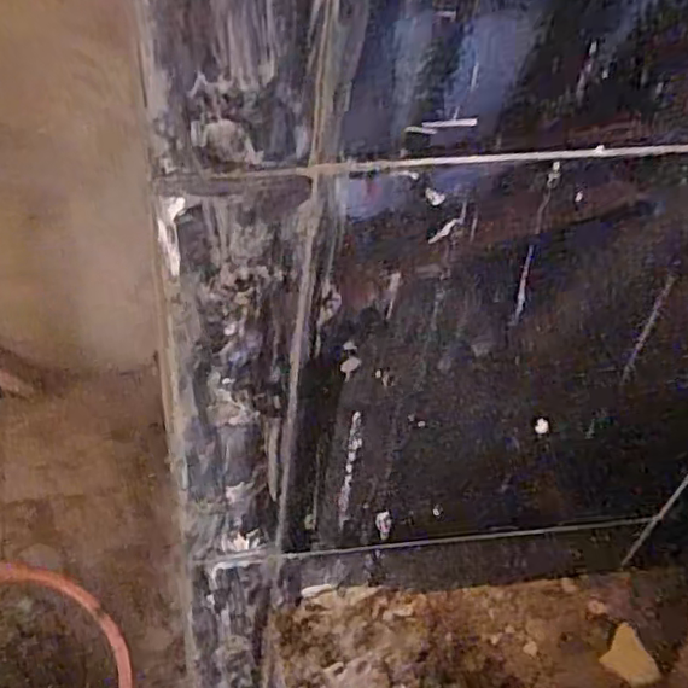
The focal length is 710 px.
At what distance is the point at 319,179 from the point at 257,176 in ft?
0.089

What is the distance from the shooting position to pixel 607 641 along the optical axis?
589 millimetres

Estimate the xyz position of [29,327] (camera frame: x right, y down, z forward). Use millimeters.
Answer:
(-727, -37, 1584)

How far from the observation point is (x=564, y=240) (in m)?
0.391

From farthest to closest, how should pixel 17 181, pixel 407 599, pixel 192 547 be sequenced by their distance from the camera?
pixel 17 181 → pixel 407 599 → pixel 192 547

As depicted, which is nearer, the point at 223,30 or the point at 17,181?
the point at 223,30

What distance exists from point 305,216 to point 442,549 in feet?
1.055

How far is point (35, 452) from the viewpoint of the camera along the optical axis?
1.535 m

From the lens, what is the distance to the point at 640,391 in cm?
48.5

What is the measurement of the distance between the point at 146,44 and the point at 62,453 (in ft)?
4.728

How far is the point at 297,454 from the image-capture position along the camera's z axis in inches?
17.40

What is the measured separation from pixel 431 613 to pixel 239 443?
0.256 m

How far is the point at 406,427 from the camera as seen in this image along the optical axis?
449mm

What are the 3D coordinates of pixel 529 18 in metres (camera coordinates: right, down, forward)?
(0.066, -0.119, 0.311)

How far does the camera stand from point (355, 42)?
0.297m

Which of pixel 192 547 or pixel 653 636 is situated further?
pixel 653 636

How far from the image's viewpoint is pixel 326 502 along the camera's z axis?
47.9cm

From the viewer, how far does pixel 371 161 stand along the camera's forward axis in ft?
1.082

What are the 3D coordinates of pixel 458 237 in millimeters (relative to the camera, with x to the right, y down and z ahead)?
(51, -47, 367)

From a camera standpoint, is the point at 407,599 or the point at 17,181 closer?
the point at 407,599

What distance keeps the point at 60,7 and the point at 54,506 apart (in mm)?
945

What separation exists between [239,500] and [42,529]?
115.2 cm

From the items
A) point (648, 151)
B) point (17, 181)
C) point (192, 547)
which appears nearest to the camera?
point (648, 151)
